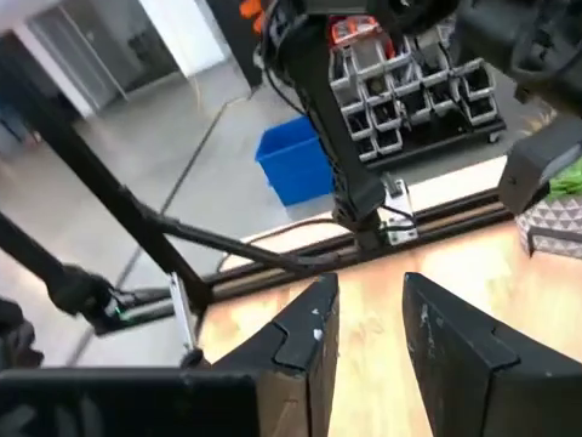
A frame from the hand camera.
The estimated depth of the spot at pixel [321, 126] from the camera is 55.3 centimetres.
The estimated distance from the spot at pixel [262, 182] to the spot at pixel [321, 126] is 240.0 centimetres.
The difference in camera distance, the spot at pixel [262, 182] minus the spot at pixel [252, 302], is 217.5 centimetres.
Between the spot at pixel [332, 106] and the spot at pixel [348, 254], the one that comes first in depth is the spot at pixel [332, 106].
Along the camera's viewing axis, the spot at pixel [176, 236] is 69.6 centimetres out.
